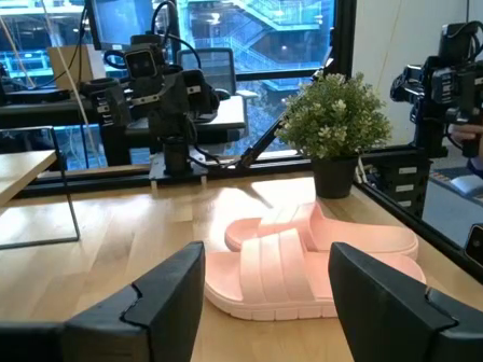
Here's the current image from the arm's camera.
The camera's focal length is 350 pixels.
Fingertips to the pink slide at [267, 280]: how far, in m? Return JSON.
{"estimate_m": 0.267}

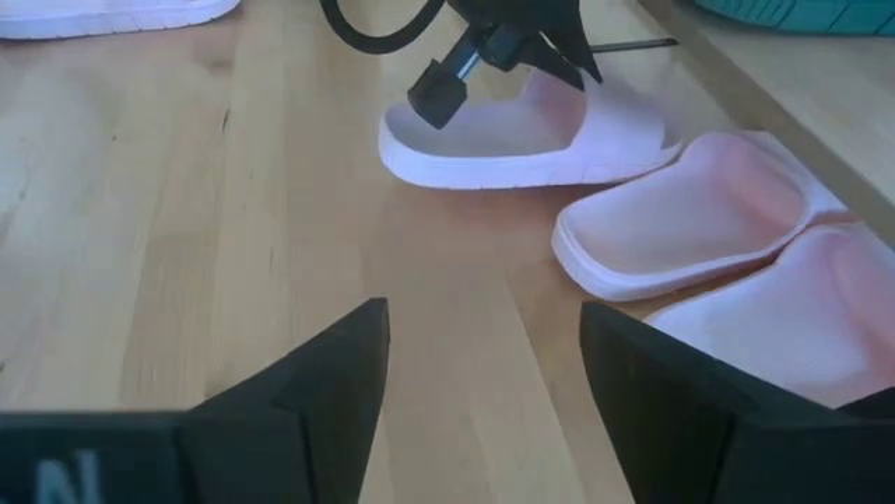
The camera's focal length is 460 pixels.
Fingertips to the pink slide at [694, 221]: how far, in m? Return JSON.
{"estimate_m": 0.267}

